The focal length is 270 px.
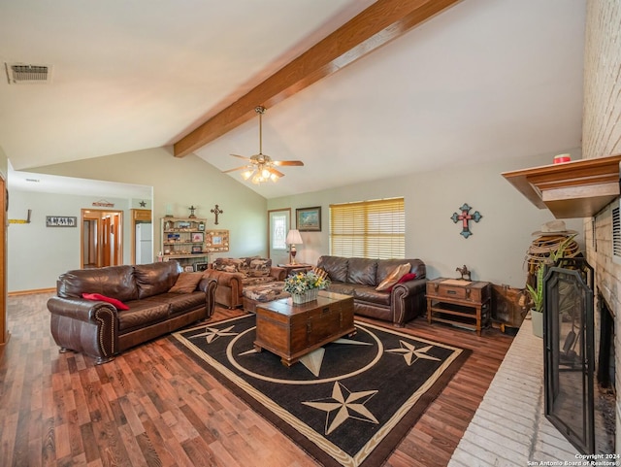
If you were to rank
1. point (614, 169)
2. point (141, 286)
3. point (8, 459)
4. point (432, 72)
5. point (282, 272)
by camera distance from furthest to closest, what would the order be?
point (282, 272), point (141, 286), point (432, 72), point (8, 459), point (614, 169)

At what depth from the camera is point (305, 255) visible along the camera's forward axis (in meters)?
6.80

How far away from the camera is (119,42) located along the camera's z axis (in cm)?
205

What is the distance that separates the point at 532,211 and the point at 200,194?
6.31 m

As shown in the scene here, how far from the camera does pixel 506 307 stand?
388cm

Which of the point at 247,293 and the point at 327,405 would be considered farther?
the point at 247,293

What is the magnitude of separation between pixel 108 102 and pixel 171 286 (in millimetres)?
2662

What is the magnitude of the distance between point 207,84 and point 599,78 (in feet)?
11.1

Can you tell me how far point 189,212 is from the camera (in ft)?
20.7

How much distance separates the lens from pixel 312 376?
2619 millimetres

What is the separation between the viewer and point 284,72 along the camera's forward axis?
3064 millimetres

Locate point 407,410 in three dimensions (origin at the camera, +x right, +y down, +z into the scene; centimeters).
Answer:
(75, 137, 212)

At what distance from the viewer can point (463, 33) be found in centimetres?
229

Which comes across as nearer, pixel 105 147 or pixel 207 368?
pixel 207 368

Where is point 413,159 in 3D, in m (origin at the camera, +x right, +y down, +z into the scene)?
(1.67, -1.19, 4.41)

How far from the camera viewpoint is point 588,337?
1216 millimetres

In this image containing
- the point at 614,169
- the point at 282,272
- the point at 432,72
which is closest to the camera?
the point at 614,169

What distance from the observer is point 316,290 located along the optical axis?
134 inches

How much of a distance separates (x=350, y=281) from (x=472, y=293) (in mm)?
2079

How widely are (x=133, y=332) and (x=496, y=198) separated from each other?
204 inches

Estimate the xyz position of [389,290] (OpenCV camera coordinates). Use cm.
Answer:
(121, 88, 418)

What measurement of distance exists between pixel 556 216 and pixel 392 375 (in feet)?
6.31
